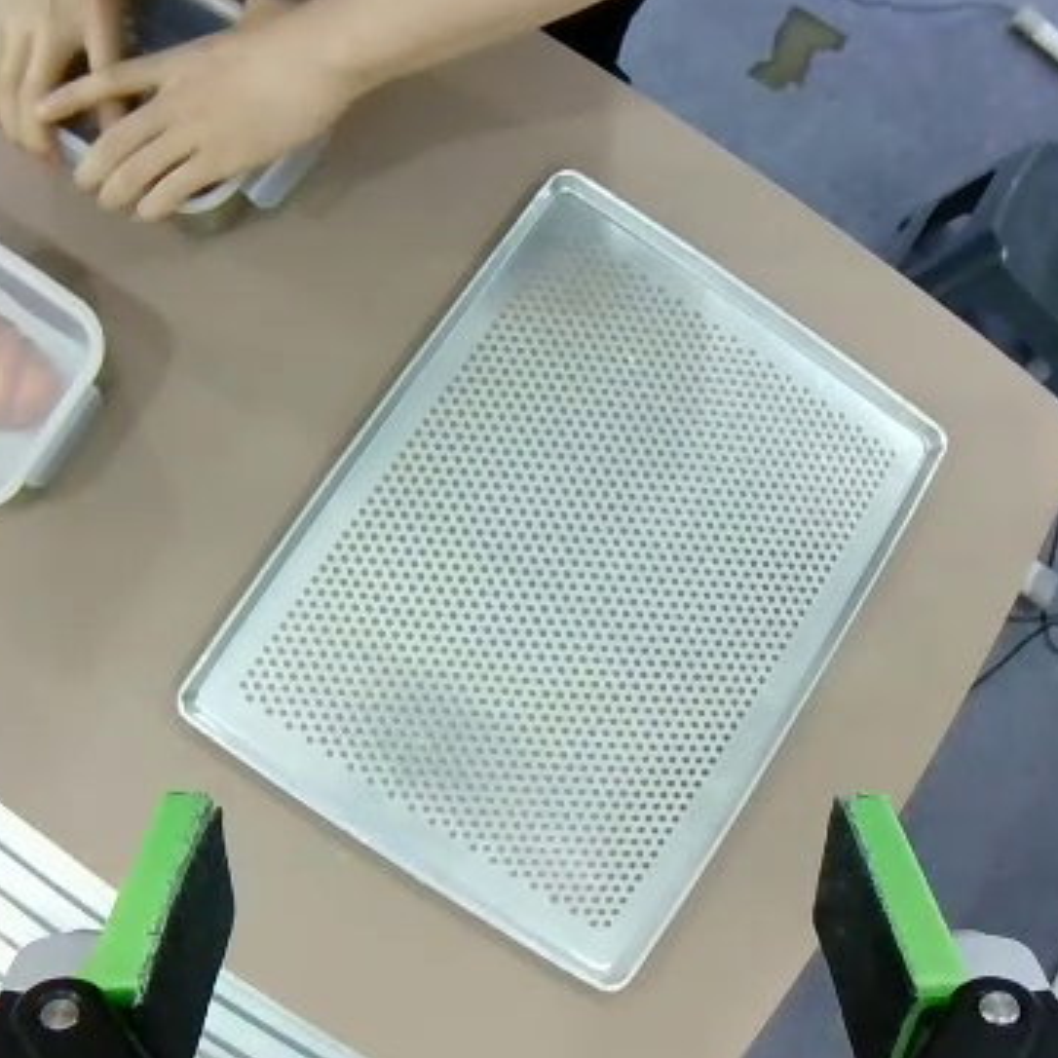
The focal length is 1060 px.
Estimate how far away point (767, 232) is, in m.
0.66
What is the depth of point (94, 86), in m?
0.52
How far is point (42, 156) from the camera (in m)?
0.56
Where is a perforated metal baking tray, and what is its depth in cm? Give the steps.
Position in the image: (527, 650)
Edges: (388, 858), (768, 303)
Span in the image = sqrt((768 - 388)^2 + (858 - 303)^2) = 673 px
Real span: about 40.7 cm
Depth = focal length * real span / span in the image = 1060 * 40.7 / 673 = 64.1 cm
